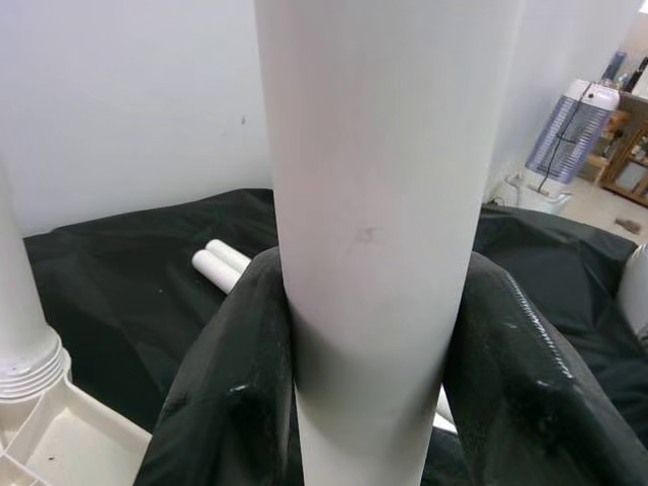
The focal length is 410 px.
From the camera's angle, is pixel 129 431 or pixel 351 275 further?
pixel 129 431

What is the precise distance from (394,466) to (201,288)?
0.49m

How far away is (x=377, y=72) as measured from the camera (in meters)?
0.05

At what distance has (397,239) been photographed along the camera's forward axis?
0.193ft

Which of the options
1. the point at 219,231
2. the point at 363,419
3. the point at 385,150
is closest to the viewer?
the point at 385,150

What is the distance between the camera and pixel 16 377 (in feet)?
1.02

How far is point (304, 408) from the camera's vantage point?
8.2 centimetres

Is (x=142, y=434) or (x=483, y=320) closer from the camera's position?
(x=483, y=320)

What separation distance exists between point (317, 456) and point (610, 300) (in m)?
0.64

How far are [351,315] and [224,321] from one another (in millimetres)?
20

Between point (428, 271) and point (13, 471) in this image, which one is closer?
point (428, 271)

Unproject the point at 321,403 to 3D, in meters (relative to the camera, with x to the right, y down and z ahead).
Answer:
(-0.001, 0.031, 0.077)

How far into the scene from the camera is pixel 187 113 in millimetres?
553

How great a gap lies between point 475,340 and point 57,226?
56.0cm

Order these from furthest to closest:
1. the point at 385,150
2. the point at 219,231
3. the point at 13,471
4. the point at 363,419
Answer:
1. the point at 219,231
2. the point at 13,471
3. the point at 363,419
4. the point at 385,150

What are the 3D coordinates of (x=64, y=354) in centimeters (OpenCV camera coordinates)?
(-22.5, 9.8, 34.7)

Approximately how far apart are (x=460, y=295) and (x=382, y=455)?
0.122 ft

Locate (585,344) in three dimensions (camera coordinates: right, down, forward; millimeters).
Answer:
(354, 145, 562)

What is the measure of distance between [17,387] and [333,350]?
1.161ft

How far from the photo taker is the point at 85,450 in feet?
1.08

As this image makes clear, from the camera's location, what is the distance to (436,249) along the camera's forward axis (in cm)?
6.0

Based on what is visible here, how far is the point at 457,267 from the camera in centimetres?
6.4

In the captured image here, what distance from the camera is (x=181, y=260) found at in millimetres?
573
